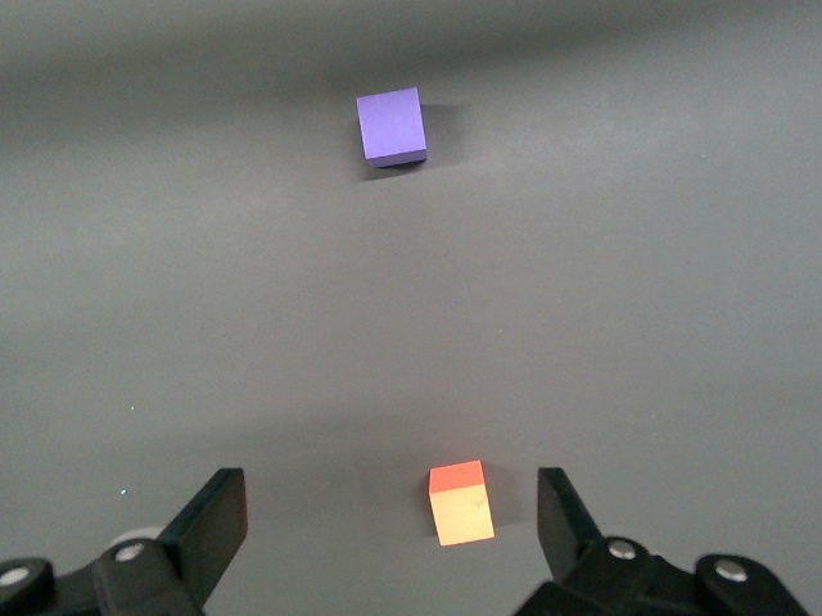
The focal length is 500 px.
gripper opening for the purple block located at (392, 128) ... 6 cm
breadth of the orange block located at (457, 494) ... 6 cm
sensor-to-purple block located at (392, 128) distance ... 50 cm
camera-to-orange block located at (457, 494) distance ... 54 cm
